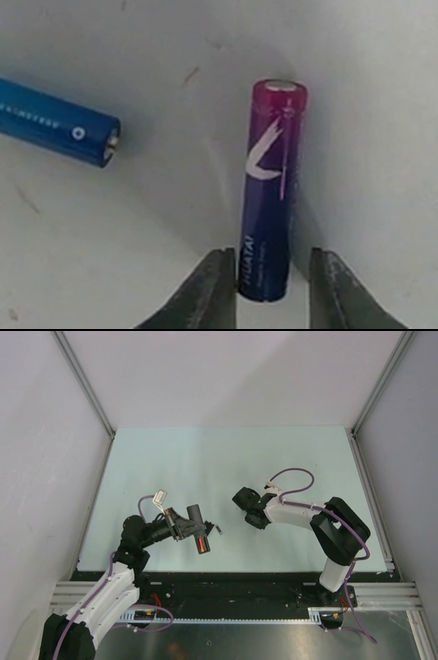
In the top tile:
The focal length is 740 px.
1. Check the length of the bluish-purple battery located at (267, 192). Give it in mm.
~45 millimetres
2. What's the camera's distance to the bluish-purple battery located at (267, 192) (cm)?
~13.9 centimetres
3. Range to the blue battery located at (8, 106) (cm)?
~14.0 centimetres
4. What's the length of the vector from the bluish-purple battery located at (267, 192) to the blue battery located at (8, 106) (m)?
~0.052 metres
